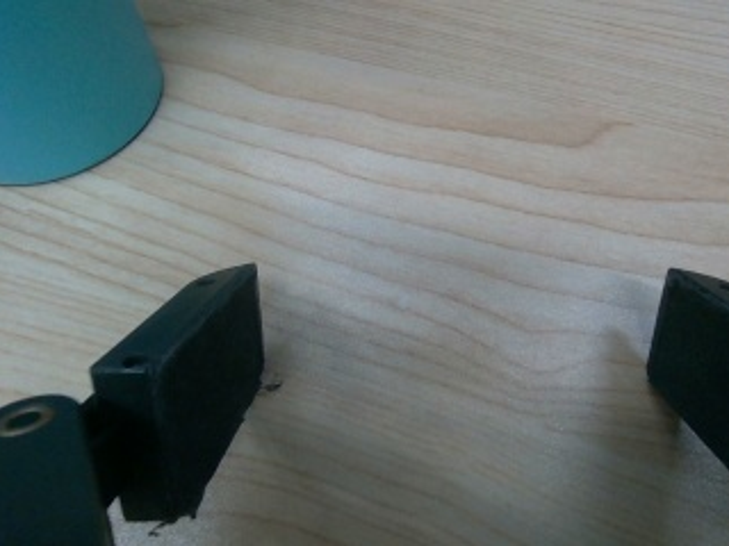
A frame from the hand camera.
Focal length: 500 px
Input: Can you tell how far the spot at pixel x=301, y=62 is from the camera (cm)? No need to be exact.
Output: 15 cm
Input: Would you say the spot at pixel x=584, y=271 sits under 7 cm away from the camera? (Y/N)
Output: N
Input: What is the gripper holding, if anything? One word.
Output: Nothing
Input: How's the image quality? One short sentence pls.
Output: The image is a bit soft and grainy, with fairly dim lighting.
Input: How much distance separates the camera from the spot at pixel x=181, y=169 (cm)? No need to be exact.
Output: 13 cm
Input: How far is the teal cup seen at x=33, y=80 from me, looking through this camera (cm)? No need to be exact.
Output: 11 cm
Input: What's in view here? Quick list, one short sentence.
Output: A teal rounded object, a light wood-grain surface and two black gripper fingers.
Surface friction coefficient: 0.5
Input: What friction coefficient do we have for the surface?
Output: 0.5
